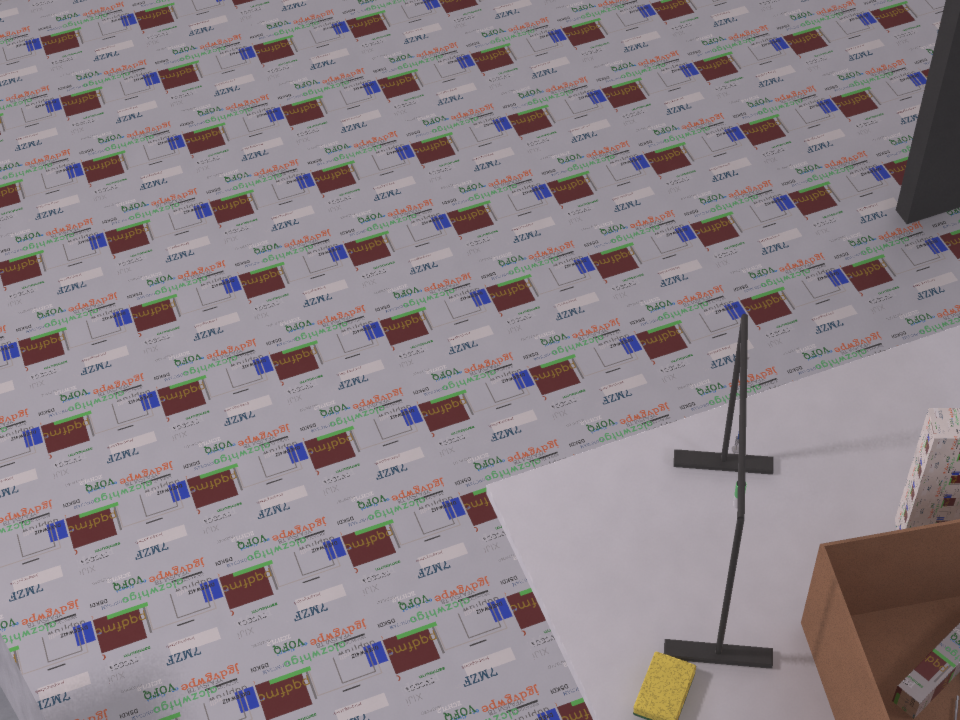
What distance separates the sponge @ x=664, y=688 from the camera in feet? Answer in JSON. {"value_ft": 8}
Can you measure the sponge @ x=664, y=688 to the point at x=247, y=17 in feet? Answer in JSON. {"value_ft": 10}
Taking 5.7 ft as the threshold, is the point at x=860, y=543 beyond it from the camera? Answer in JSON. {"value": true}
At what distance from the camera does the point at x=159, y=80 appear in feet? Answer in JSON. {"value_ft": 15}
